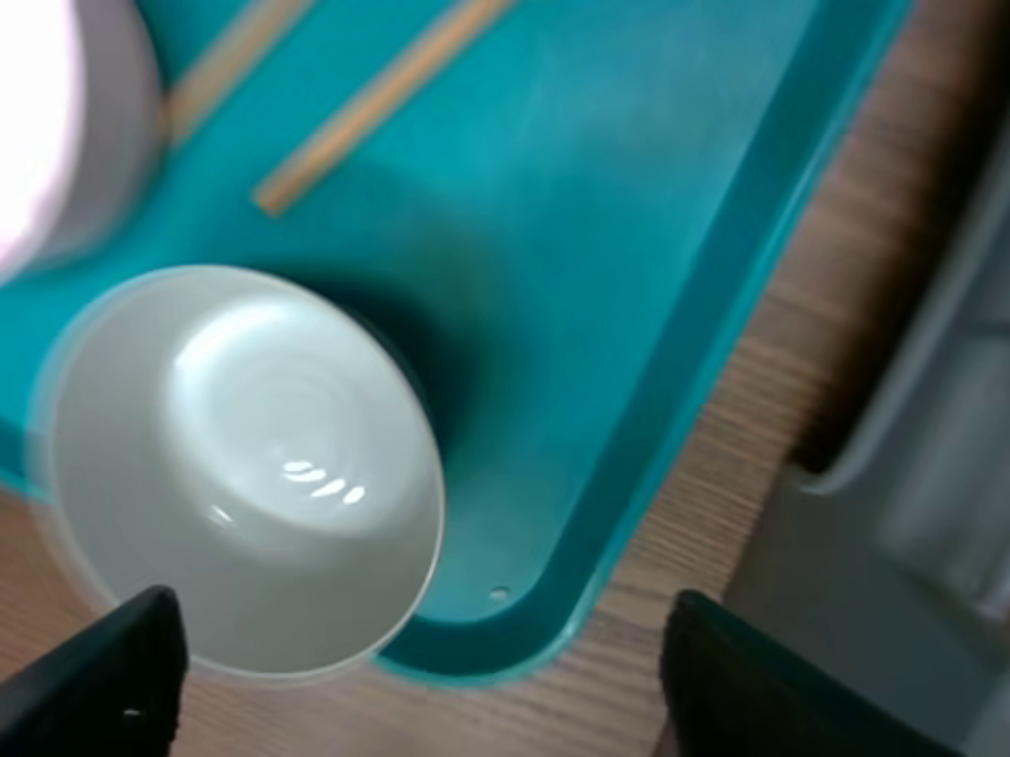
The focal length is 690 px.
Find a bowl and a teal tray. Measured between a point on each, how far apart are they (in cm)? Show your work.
Bowl: pixel (249, 495), depth ~ 22.3 cm
Teal tray: pixel (638, 251), depth ~ 18.8 cm
Difference across the image ~ 13.7 cm
Depth difference = 22.3 - 18.8 = 3.5 cm
Straight-line distance = sqrt(difference across the image**2 + depth difference**2) = sqrt(13.7**2 + 3.5**2) = 14.1 cm
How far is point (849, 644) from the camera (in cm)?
14.9
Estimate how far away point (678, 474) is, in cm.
20.3
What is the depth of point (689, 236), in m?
0.18
